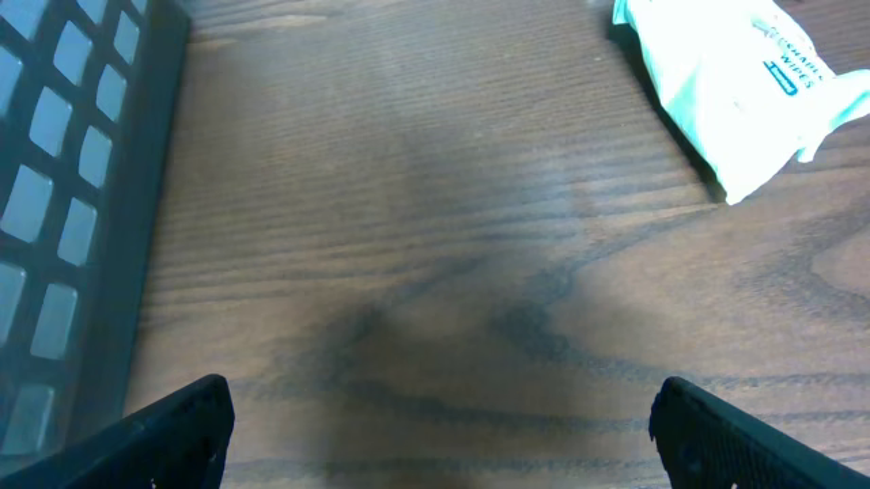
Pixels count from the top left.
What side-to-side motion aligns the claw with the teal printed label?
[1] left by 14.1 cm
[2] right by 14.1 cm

[2]

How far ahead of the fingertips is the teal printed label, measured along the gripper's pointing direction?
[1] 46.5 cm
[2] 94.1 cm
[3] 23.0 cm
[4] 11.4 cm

[4]

